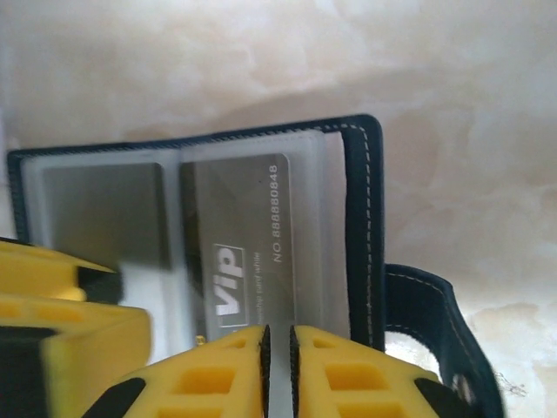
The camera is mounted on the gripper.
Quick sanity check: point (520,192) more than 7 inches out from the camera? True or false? False
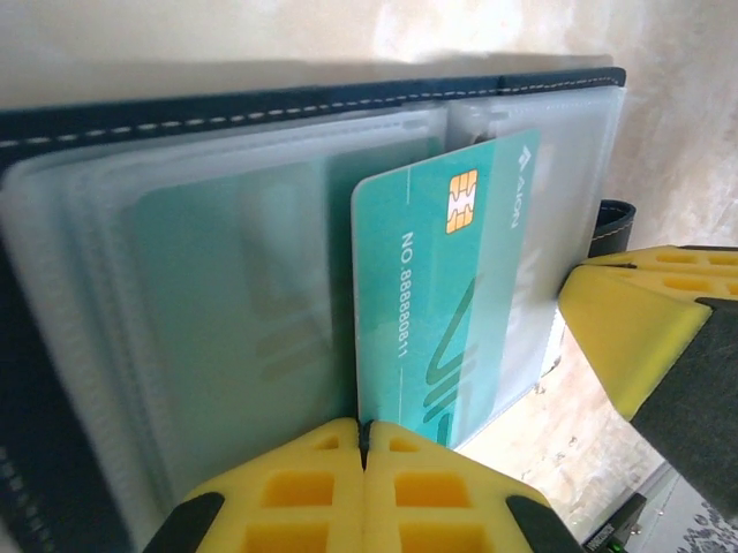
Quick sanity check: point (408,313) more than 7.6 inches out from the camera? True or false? False
